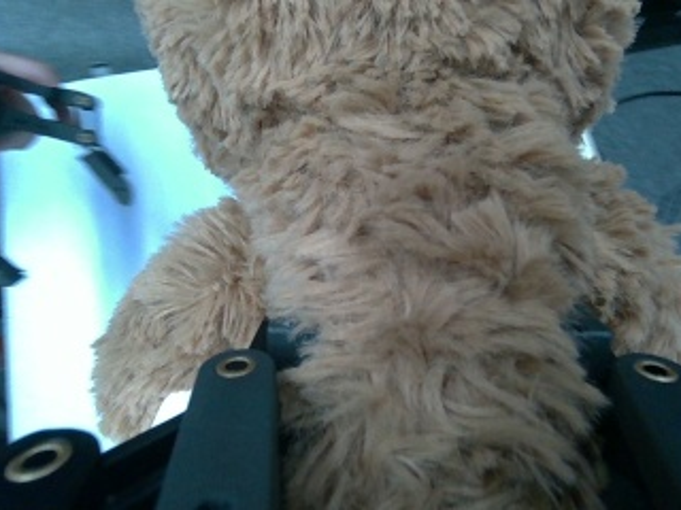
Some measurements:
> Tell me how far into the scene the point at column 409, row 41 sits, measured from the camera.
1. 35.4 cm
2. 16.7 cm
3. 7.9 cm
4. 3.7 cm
3. 7.9 cm
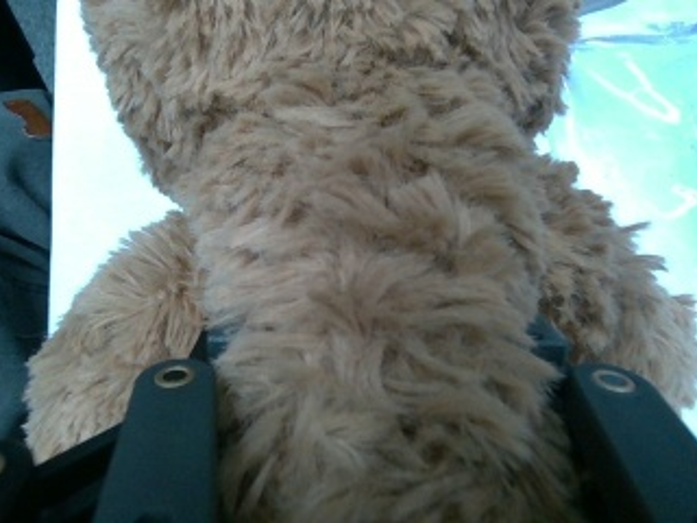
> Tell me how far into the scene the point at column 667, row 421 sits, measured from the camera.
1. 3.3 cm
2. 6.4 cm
2. 6.4 cm
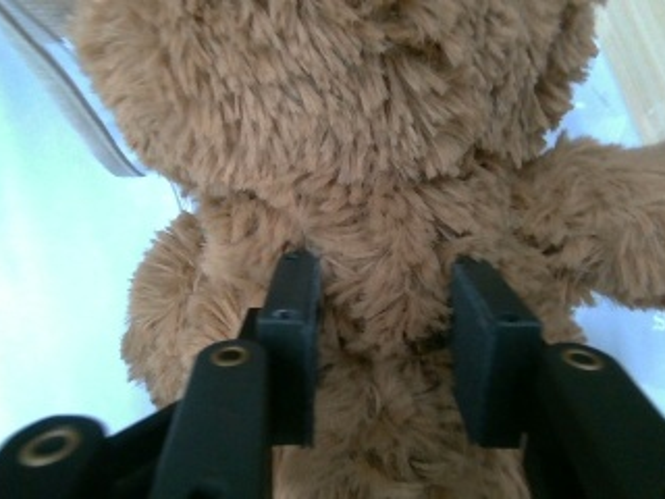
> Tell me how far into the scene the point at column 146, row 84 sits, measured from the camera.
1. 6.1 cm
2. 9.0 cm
2. 9.0 cm
